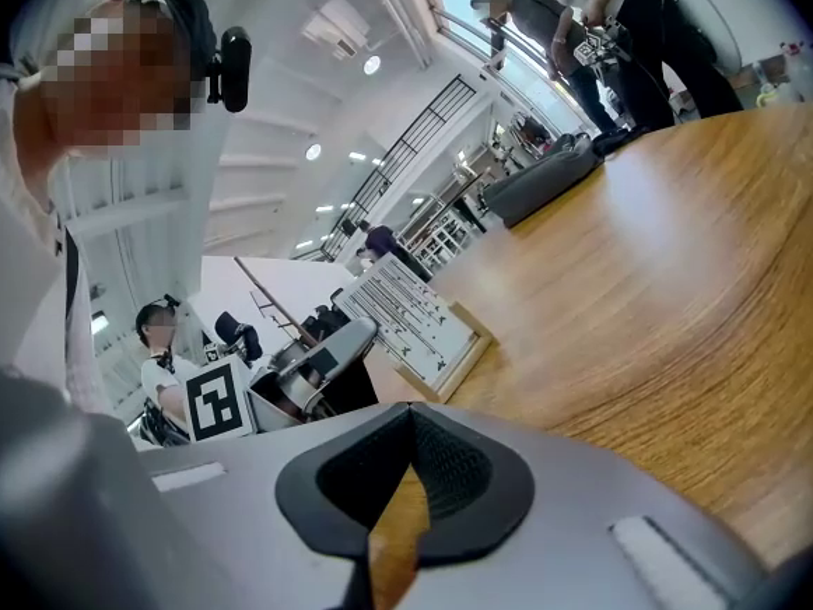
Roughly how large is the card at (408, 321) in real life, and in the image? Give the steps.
Actual span ≈ 14.5 cm
Edges: (362, 276), (457, 368)
Span in the image = sqrt((457 - 362)^2 + (368 - 276)^2) = 132 px
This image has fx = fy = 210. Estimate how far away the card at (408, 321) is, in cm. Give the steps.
Depth = focal length * actual span / span in the image = 210 * 14.5 / 132 = 23.1 cm
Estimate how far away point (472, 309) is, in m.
0.34
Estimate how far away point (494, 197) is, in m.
0.53
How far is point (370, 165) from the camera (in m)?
5.80
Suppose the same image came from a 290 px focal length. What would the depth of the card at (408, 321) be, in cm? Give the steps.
Depth = focal length * actual span / span in the image = 290 * 14.5 / 132 = 31.9 cm
